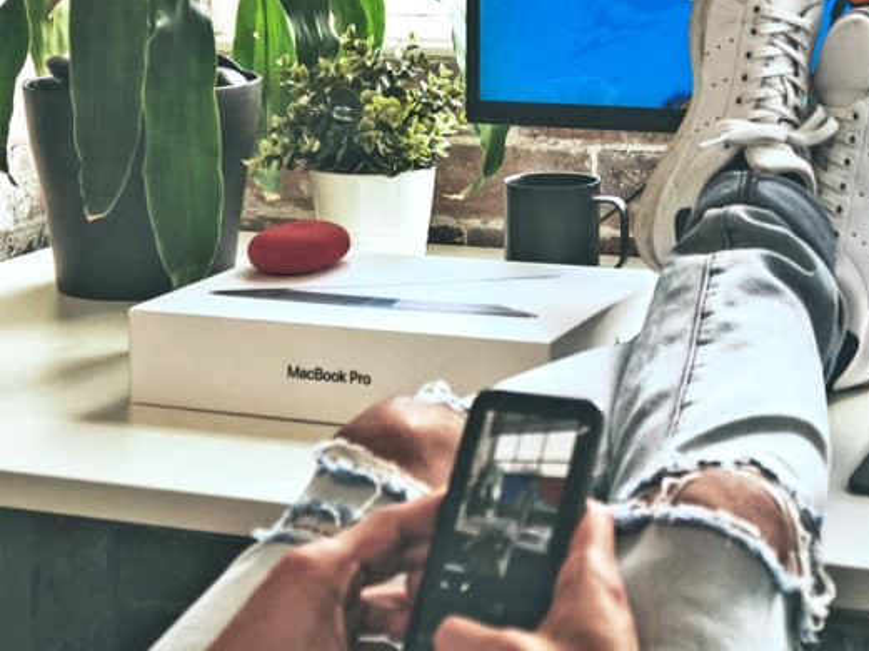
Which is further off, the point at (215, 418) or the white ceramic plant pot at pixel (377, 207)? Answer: the white ceramic plant pot at pixel (377, 207)
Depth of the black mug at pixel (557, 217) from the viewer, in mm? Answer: ~2058 mm
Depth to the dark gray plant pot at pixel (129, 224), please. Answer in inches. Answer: ~81.8 in
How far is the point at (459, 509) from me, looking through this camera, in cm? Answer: ~142.1 cm
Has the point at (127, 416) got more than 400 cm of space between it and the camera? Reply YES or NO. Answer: NO
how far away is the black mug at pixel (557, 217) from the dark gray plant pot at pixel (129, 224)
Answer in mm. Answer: ~372 mm
